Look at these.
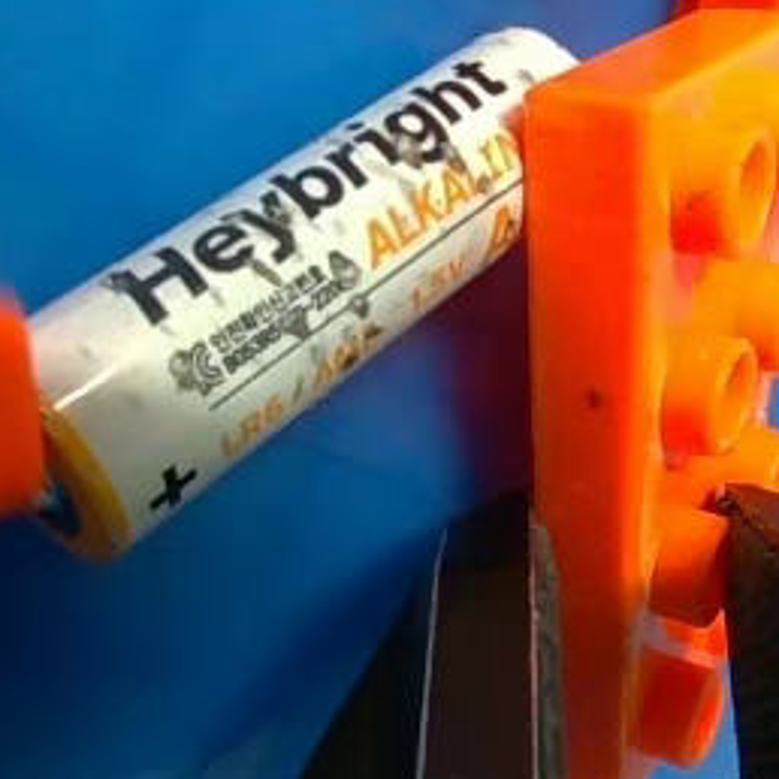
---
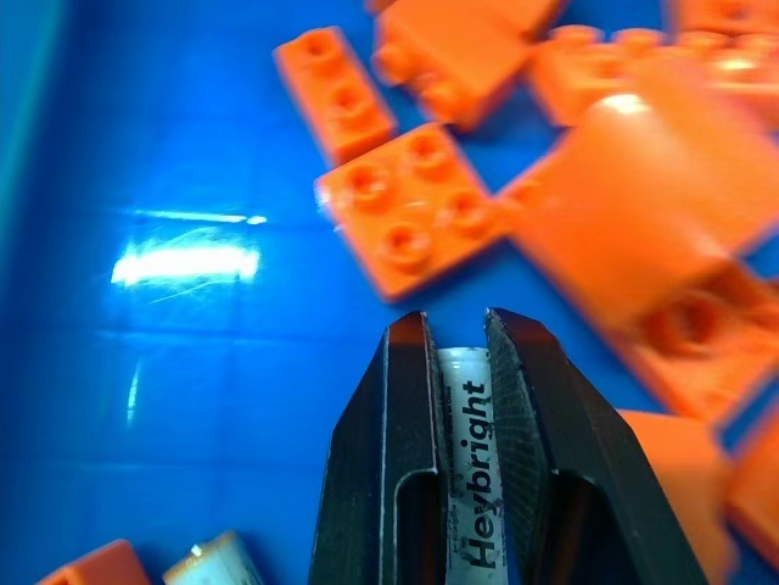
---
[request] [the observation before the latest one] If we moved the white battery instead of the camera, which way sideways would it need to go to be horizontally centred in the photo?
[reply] Right.
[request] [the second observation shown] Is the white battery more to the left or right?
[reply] Left.
